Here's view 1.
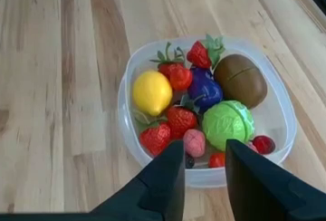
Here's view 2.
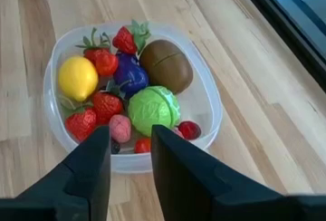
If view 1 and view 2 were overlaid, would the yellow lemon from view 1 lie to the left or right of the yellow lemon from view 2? right
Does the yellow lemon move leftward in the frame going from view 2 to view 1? no
